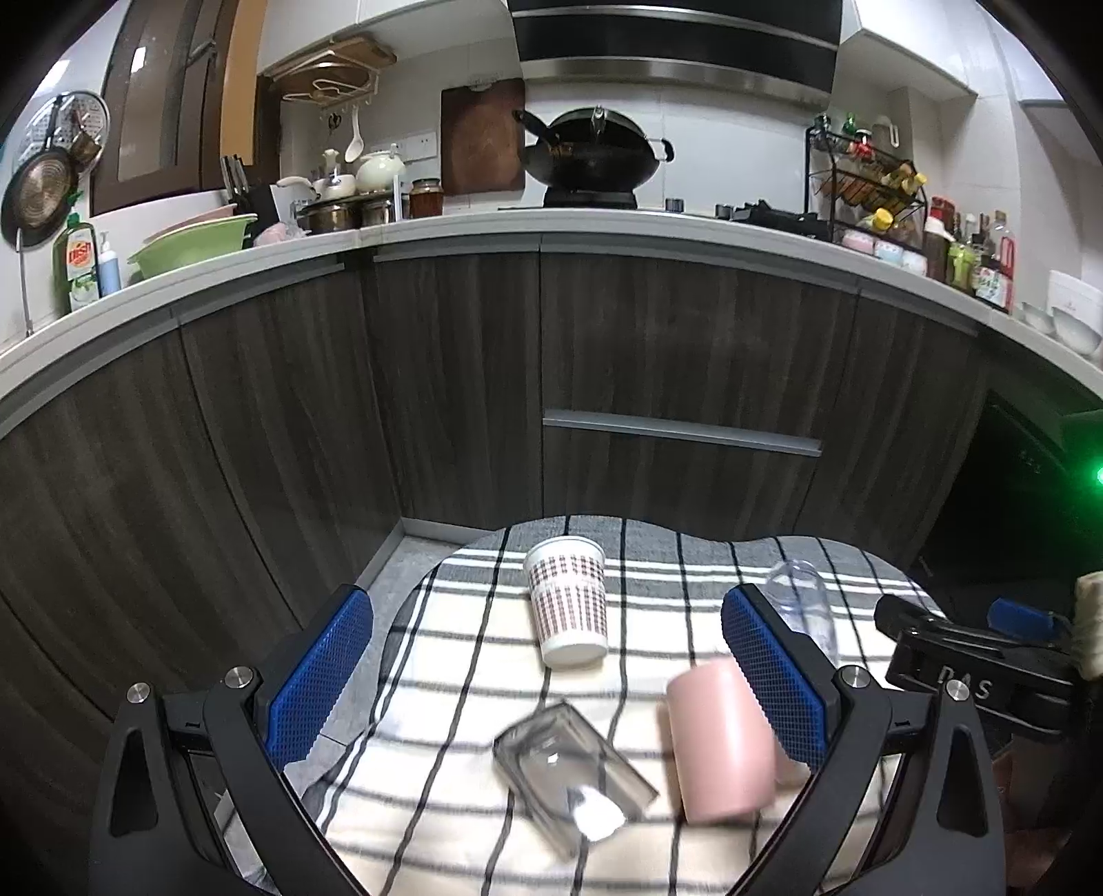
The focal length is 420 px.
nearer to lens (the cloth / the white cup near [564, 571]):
cloth
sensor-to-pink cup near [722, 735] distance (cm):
20
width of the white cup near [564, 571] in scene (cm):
6
